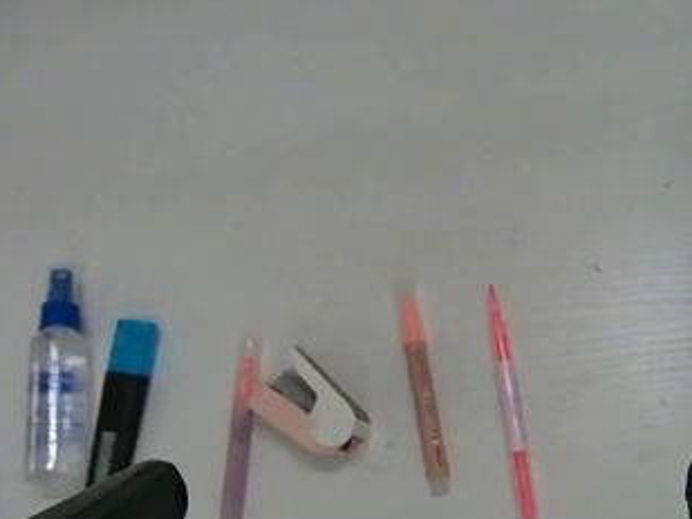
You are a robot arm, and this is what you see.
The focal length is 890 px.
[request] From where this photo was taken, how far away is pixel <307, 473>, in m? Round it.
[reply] 0.48 metres
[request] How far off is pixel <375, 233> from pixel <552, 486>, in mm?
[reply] 178 millimetres
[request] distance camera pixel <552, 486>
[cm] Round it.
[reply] 43 centimetres
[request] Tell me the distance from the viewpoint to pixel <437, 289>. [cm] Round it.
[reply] 49 centimetres
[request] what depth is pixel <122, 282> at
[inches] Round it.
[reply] 22 inches
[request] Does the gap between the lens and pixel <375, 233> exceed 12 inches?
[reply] yes
